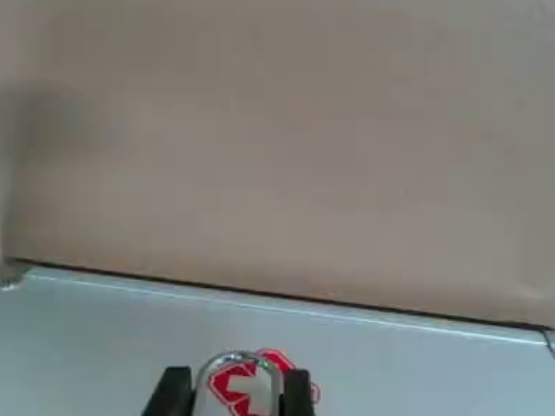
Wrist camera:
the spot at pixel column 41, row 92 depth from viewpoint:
20 centimetres
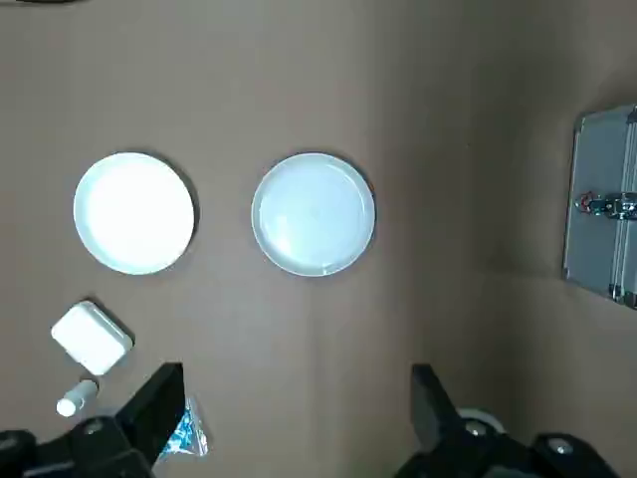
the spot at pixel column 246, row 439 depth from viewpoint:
66 centimetres
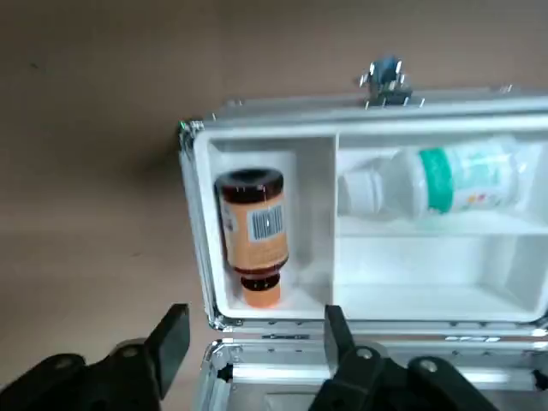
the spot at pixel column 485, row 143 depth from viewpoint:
20 centimetres
